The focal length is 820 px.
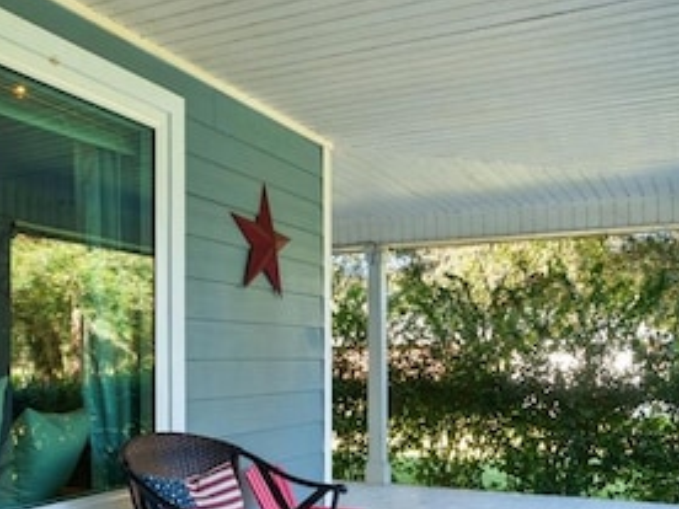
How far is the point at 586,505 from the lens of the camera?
6.97 meters

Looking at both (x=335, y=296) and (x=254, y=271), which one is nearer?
(x=254, y=271)

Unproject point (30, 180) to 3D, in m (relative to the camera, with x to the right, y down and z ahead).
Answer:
(-1.16, -0.27, 3.04)

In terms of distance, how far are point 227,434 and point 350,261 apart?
685 centimetres

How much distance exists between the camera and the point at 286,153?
4837mm

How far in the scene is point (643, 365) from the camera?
7.78 metres

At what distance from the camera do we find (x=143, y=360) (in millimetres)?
3565

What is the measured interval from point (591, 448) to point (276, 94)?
5.15 m

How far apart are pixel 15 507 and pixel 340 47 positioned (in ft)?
7.59

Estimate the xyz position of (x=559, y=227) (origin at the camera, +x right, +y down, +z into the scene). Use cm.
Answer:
(195, -22, 747)

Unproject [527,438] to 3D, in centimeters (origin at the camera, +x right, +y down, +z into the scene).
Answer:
(186, 185, 807)

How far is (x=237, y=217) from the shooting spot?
4291 millimetres

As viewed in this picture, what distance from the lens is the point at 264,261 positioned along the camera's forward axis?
176 inches

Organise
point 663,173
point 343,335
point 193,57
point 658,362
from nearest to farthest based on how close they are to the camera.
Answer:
1. point 193,57
2. point 663,173
3. point 658,362
4. point 343,335

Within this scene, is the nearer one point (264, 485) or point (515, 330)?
point (264, 485)

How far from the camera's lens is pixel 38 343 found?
9.81ft

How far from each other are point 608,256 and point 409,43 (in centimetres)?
575

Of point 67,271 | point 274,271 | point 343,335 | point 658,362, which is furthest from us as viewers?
point 343,335

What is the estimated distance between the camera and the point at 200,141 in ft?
13.3

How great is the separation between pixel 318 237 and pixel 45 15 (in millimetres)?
2382

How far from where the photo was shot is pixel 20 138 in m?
3.02

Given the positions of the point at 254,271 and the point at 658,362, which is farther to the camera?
the point at 658,362

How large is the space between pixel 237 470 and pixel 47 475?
94cm
